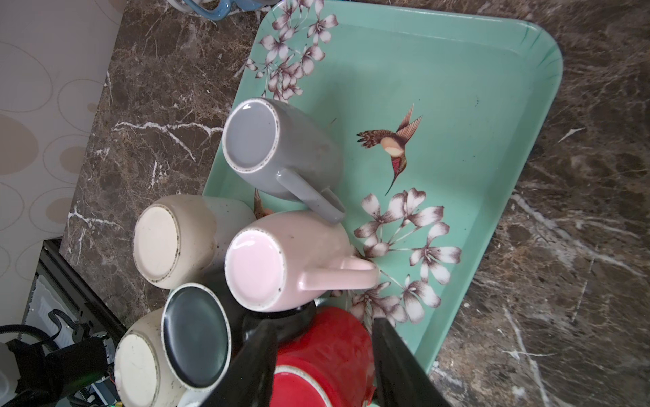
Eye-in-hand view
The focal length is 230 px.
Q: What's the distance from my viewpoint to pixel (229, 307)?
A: About 17.6 cm.
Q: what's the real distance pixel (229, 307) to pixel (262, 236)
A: roughly 6.6 cm
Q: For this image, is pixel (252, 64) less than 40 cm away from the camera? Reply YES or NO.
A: YES
